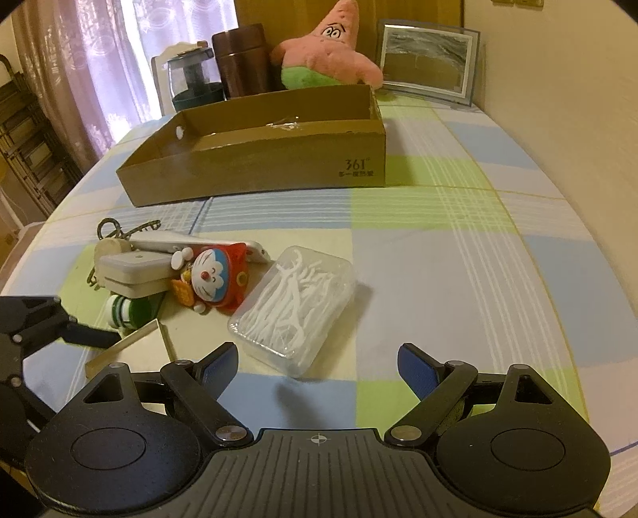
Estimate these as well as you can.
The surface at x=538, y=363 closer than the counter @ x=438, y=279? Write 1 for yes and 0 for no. 1
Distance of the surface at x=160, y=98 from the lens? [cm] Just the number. 115.4
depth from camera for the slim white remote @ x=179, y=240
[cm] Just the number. 23.8
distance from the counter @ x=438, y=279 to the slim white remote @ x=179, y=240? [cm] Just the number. 22.0
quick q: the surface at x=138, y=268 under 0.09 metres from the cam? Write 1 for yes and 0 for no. 0
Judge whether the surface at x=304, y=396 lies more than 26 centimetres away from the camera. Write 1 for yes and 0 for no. 0
